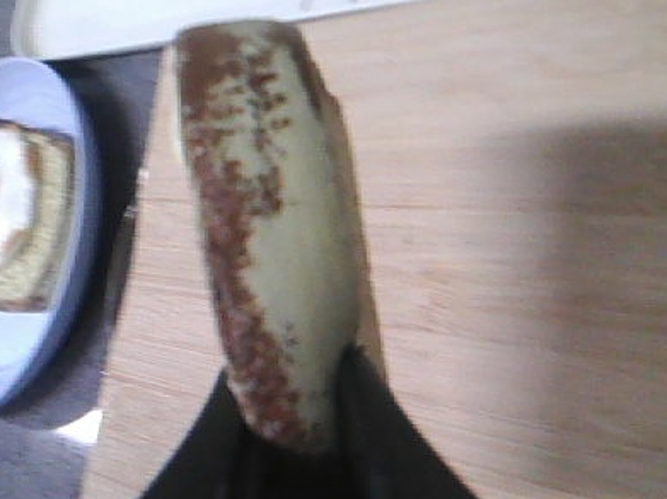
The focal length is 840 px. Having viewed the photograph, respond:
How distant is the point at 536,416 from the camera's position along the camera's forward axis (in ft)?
0.89

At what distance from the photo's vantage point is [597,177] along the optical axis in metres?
0.28

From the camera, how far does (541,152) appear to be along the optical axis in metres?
0.29

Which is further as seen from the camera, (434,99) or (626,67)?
(434,99)

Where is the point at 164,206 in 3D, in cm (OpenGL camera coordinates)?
(-8.4, 2.1, -41.3)

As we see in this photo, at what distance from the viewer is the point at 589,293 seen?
26.9cm

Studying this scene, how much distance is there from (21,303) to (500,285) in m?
0.30

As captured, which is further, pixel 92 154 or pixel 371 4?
pixel 92 154

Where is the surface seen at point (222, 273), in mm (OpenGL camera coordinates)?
(-13, -3, -96)

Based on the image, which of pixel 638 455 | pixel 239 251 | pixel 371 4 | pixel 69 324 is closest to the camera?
pixel 239 251

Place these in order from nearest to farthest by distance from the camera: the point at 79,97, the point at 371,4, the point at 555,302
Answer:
the point at 555,302 → the point at 371,4 → the point at 79,97

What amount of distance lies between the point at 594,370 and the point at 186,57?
196 millimetres

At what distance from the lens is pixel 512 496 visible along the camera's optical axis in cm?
27.2

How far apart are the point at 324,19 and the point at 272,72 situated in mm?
283

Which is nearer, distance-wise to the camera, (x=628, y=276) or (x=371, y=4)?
(x=628, y=276)

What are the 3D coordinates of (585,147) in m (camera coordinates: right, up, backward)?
(0.082, 0.034, -0.280)

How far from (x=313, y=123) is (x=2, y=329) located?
461 mm

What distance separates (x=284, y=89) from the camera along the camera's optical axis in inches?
3.98

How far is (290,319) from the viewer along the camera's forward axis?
3.86 inches

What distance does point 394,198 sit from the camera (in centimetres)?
32.5

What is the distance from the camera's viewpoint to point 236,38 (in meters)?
0.10

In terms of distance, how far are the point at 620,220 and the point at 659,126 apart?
0.03m

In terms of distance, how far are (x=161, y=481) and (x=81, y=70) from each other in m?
0.48
